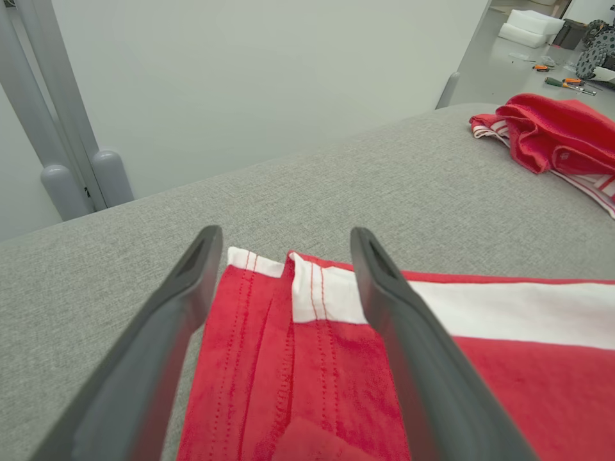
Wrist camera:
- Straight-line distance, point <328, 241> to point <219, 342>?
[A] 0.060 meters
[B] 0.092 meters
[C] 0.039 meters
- [B] 0.092 meters
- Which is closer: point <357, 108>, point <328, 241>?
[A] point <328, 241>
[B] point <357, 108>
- [A] point <328, 241>
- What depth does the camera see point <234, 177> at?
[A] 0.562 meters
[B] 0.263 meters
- [B] 0.263 meters
